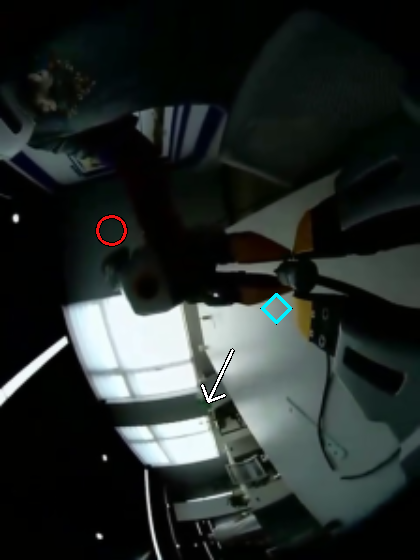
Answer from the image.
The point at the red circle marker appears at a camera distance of 7 ft.
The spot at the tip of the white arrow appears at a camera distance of 9 ft.
